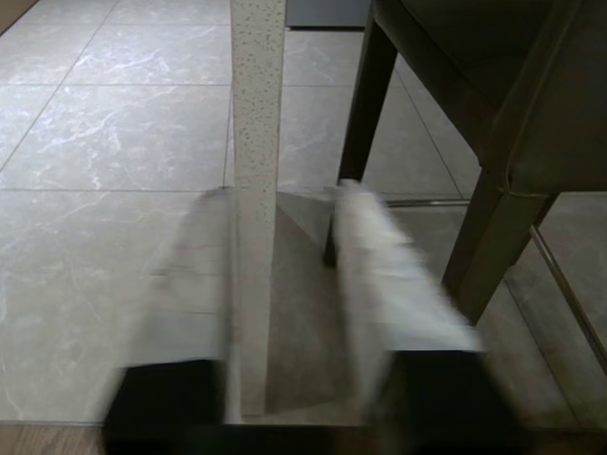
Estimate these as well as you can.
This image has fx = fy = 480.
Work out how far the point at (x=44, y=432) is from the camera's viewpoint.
roughly 0.691 m
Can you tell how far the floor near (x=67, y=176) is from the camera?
roughly 1.161 m
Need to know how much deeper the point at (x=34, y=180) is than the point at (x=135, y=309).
roughly 0.254 m
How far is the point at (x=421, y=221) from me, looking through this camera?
roughly 1.154 m
